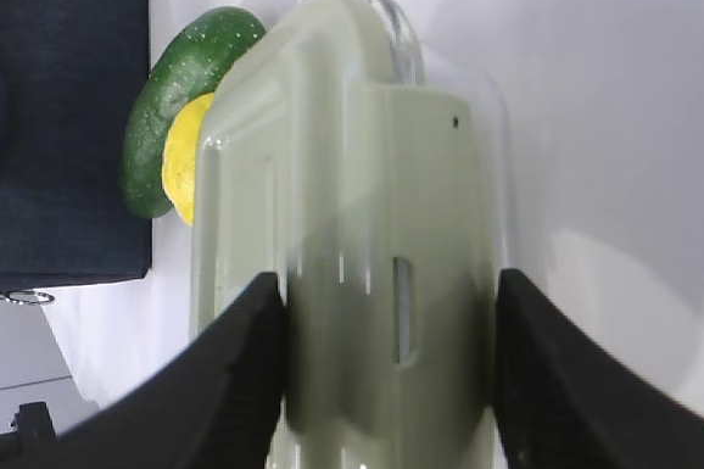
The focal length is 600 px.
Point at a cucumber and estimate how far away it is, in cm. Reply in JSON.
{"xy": [193, 65], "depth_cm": 25.8}
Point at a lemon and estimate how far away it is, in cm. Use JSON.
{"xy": [179, 154], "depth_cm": 24.2}
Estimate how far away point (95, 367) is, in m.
0.534
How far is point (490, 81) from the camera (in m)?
0.174
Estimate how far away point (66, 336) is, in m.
0.633
